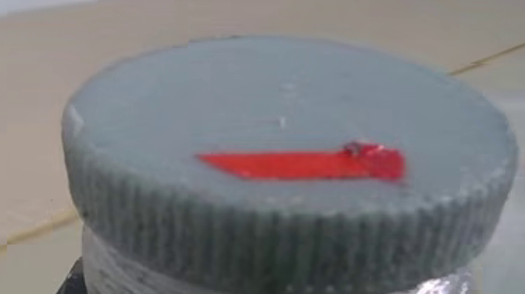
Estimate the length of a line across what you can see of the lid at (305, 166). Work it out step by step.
Physical size ≈ 4.5 cm
Edges: (66, 159), (513, 173)
Apparent size = sqrt((513 - 66)^2 + (173 - 159)^2) = 447 px
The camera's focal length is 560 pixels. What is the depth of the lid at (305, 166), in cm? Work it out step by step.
Distance from the camera = focal length * physical size / apparent size = 560 * 4.5 / 447 = 5.6 cm
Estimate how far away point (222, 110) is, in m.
0.060
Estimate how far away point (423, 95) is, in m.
0.064
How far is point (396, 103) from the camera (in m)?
0.063
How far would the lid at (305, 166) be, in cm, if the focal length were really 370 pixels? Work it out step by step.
Distance from the camera = focal length * physical size / apparent size = 370 * 4.5 / 447 = 3.7 cm
